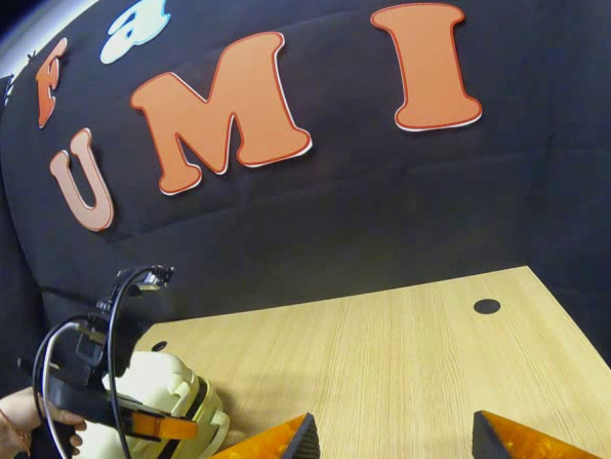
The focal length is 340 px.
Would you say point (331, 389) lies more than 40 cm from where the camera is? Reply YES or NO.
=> YES.
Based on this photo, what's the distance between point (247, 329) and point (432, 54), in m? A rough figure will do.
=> 0.76 m
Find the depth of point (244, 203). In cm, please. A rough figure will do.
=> 68 cm from the camera.
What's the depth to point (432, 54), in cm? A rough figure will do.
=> Approximately 47 cm.
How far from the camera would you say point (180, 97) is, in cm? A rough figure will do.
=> Maybe 59 cm.
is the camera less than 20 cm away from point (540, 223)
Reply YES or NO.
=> NO.
